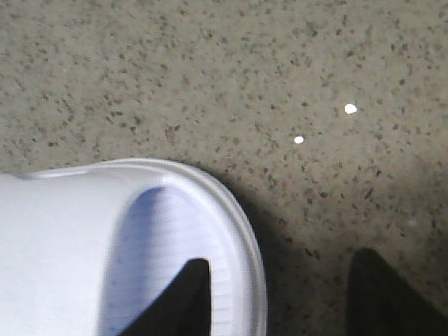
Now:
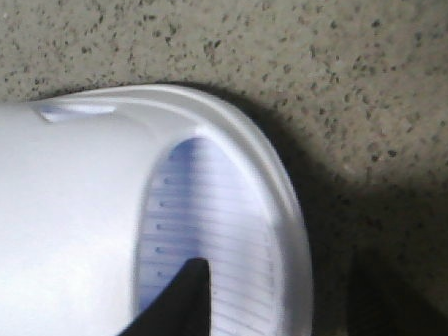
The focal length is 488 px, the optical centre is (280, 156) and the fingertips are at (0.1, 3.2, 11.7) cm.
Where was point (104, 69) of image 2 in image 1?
[68, 157]
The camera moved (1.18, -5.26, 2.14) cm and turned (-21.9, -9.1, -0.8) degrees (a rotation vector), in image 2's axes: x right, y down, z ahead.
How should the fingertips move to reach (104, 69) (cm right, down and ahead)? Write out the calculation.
In image 1: (68, 157)
Lens distortion: small
Corrected for the turn = (68, 157) rotated by (21.9, 9.1, 0.8) degrees = (145, -36)
Shift in y = -36 − 69 = -105 px
Pixels from centre = -36 − 156 = -192 px
Depth = (focal length × move down − pixels from centre × move ahead) / shift = (488 × (-5.26) − (-192) × 2.14) / (-105) = (-2566.88 − (-410.88)) / (-105) = -2156 / (-105) = 20.5 cm
Right of the camera = (x − centre x) × depth / focal length = (104 − 280) × 20.5 / 488 = -7.4 cm
Down from the camera = (y − centre y) × depth / focal length = (69 − 156) × 20.5 / 488 = -3.7 cm
Offset = (right, down, depth) − fingertips = (-7.4, -3.7, 20.5) − (0.1, 3.2, 11.7) = (-7.5, -6.9, 8.8) cm
If I closed now, would that point be between the fingertips? no
